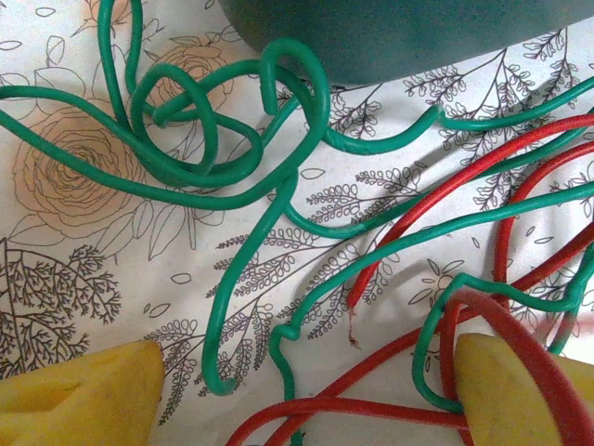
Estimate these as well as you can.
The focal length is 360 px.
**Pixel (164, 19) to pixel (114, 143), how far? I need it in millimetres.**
44

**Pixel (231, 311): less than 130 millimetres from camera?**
Yes.

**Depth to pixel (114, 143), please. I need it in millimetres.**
107

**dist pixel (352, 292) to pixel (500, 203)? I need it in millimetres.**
51

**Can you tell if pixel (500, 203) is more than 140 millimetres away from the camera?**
No.

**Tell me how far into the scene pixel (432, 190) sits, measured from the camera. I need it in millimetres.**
103

